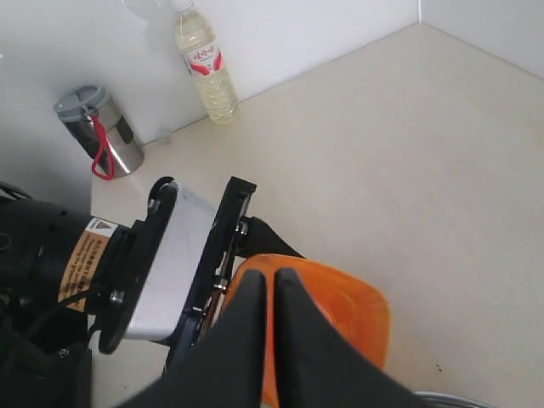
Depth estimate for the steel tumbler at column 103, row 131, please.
685 mm

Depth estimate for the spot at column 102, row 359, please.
472 mm

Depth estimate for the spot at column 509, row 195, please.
475 mm

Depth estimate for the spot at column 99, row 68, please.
693 mm

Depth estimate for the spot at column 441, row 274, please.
427 mm

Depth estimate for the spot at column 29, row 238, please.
241 mm

